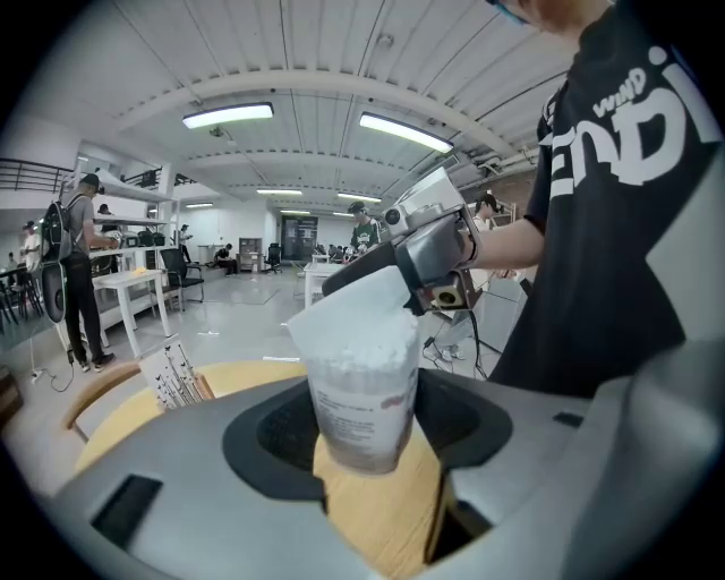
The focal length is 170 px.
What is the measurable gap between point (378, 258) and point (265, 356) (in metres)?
1.789

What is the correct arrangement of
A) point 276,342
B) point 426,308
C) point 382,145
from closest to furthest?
point 426,308 < point 276,342 < point 382,145

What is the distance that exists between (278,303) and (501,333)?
11.553 feet

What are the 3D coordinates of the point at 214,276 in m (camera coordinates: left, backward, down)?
(4.325, -3.941, -0.363)

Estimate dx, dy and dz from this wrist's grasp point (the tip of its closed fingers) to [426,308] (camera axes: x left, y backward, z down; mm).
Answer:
(-61, -79, -32)

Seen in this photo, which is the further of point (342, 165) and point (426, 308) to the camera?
point (342, 165)

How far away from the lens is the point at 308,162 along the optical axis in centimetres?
297.1

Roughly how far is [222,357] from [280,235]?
15.101 feet

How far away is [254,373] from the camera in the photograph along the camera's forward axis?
0.342m

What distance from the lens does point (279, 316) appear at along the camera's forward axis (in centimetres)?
241.2

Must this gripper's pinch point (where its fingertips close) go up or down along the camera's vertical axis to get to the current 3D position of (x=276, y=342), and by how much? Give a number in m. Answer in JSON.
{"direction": "down", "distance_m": 0.541}

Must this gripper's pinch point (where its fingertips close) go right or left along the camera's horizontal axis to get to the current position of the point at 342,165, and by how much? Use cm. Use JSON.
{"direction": "left", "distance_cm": 50.7}

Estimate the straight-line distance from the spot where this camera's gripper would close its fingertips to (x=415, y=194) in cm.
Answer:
17.6

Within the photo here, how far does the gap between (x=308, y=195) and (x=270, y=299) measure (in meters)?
3.505

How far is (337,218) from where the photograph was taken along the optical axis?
5227 millimetres

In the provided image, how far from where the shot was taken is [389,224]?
0.616 feet

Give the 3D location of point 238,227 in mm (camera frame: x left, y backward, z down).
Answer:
(4173, -4650, -2049)

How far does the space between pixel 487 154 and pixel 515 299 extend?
7.396 feet

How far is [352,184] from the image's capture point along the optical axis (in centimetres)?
439.5

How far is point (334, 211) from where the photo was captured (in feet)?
16.781

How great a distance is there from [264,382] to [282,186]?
570.8cm

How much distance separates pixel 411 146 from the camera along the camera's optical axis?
2.403m

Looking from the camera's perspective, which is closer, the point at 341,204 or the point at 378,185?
the point at 378,185

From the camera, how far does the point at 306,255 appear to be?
5.223m

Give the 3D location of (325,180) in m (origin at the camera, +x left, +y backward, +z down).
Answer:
(1.113, -4.169, -2.999)

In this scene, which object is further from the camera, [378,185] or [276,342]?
[378,185]

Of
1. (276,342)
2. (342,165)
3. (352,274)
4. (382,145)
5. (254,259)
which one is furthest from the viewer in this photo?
(254,259)
